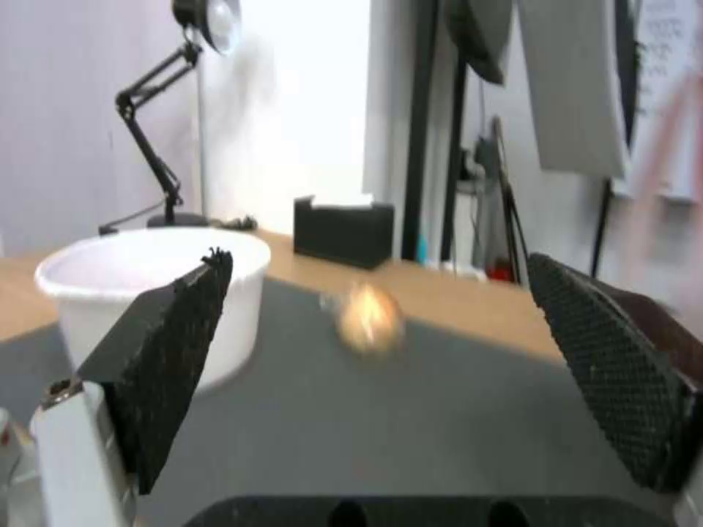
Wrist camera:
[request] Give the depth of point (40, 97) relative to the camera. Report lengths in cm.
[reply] Roughly 106.5 centimeters.
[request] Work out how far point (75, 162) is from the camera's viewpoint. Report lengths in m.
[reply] Its depth is about 1.126 meters.
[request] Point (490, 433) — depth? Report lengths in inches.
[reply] The camera is 13.8 inches from point (490, 433).
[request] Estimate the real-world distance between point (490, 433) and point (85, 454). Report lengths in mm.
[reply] It's about 355 millimeters.
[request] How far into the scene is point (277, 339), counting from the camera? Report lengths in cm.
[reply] It's about 48.2 centimeters away.
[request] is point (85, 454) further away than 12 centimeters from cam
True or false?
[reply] false
